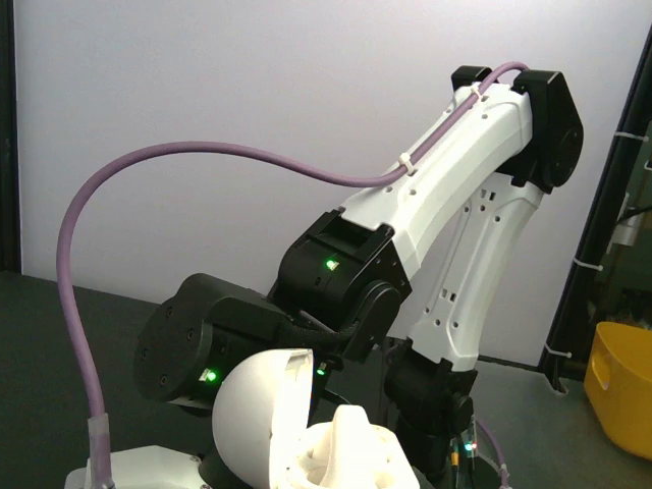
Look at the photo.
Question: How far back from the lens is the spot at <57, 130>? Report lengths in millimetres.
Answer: Roughly 770 millimetres.

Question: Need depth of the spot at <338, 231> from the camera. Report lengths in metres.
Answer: Roughly 0.314 metres.

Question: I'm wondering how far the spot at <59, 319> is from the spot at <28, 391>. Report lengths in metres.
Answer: Roughly 0.184 metres.

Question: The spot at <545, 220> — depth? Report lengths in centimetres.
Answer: Roughly 69.7 centimetres.

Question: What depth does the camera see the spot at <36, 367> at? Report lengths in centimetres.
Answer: Roughly 57.2 centimetres.

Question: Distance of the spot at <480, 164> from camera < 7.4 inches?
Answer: No.

